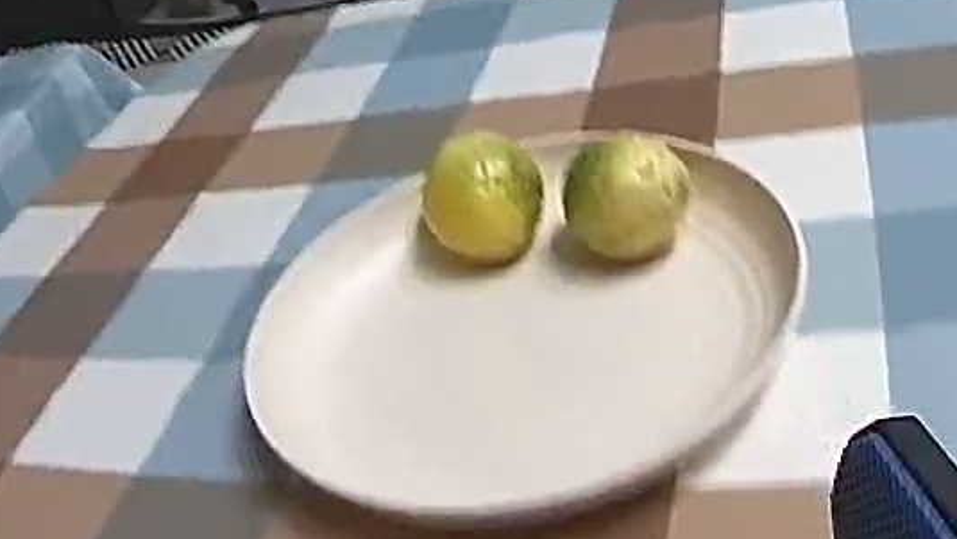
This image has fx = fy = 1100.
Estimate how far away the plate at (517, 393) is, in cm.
38.3
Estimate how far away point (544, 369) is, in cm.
37.3
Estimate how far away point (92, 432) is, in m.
0.422
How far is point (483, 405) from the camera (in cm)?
36.8
